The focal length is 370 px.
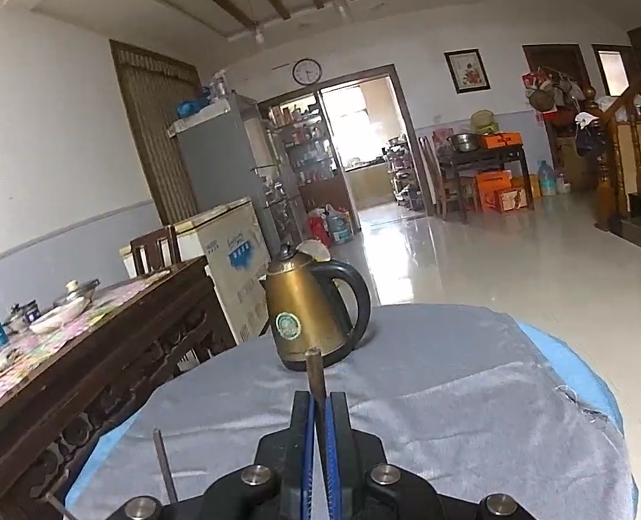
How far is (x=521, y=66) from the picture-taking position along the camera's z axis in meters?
3.939

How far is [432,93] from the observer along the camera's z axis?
428.3cm

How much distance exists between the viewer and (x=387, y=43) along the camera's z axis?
4167mm

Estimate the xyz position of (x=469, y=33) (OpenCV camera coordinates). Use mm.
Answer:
(1919, -3010, 3931)

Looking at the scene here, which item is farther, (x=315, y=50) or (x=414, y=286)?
(x=315, y=50)

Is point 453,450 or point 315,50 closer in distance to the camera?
point 453,450

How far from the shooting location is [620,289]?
163.2 centimetres

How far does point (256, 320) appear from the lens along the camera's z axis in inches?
95.32

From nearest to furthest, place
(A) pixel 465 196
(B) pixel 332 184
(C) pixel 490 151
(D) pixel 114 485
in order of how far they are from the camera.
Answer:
(D) pixel 114 485, (C) pixel 490 151, (A) pixel 465 196, (B) pixel 332 184

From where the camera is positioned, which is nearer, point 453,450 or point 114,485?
point 453,450

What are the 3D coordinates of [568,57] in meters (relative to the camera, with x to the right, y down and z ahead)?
(3.390, -2.932, 3.745)

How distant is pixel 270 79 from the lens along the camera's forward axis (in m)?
4.502

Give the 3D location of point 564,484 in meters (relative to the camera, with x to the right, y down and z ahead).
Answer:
(0.267, 0.230, 0.281)

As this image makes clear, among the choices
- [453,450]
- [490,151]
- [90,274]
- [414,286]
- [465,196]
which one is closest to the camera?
[453,450]

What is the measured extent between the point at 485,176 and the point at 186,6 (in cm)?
359.2

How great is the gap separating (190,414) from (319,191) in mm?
4392

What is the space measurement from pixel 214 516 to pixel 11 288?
1855 millimetres

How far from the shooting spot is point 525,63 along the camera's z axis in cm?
391.2

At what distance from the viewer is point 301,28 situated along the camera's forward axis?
3.944 meters

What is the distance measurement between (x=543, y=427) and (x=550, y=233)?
3031mm

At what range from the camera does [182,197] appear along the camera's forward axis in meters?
3.031

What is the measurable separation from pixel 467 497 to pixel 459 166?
4.176 meters

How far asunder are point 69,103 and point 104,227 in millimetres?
887
